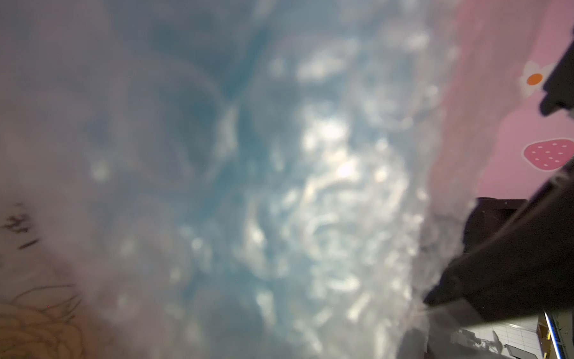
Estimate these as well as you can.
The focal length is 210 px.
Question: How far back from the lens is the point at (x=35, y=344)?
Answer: 5.5 centimeters

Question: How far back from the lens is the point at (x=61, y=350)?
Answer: 5.9 centimeters

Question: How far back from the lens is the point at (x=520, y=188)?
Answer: 47.5 centimeters

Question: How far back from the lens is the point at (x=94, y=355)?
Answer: 6.6 centimeters

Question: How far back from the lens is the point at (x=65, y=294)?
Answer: 6.2 centimeters

